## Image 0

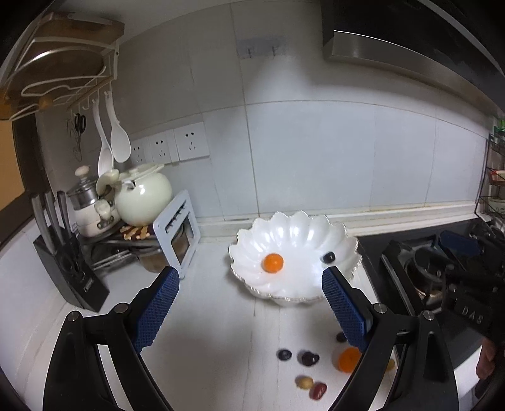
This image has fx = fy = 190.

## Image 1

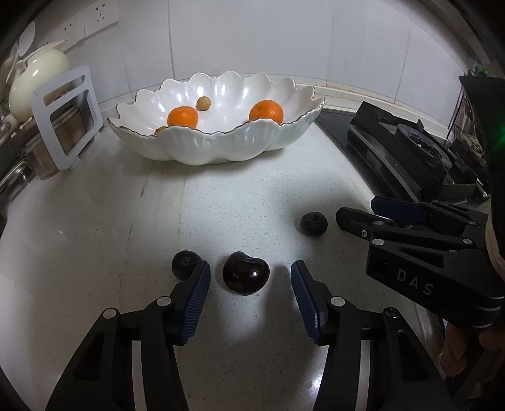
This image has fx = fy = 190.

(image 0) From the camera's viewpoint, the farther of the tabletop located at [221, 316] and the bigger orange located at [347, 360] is the tabletop.
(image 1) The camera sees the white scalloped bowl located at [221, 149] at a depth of 15.7 centimetres.
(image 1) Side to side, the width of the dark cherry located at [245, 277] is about 2.8 centimetres.
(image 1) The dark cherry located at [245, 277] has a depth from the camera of 11.1 centimetres.
